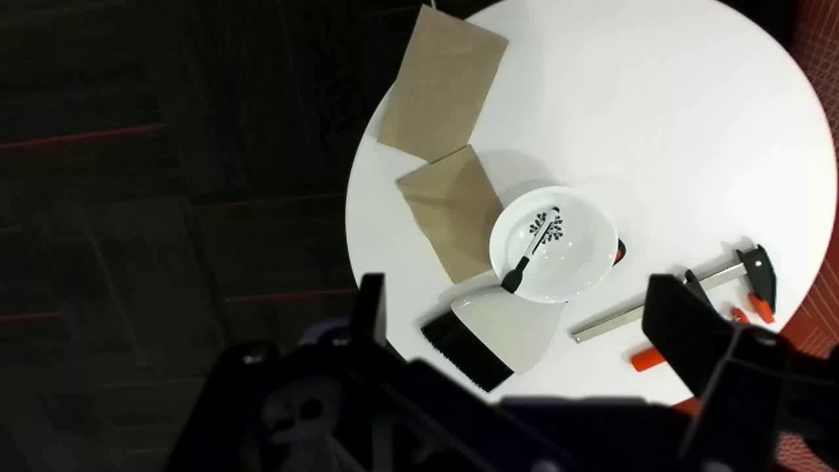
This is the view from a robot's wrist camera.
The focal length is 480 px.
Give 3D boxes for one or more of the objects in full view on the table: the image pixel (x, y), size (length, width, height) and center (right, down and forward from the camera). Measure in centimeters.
- white bowl: [579, 252]; [14.4, 13.4, 6.7]; [15.7, 0.3, 58.8] cm

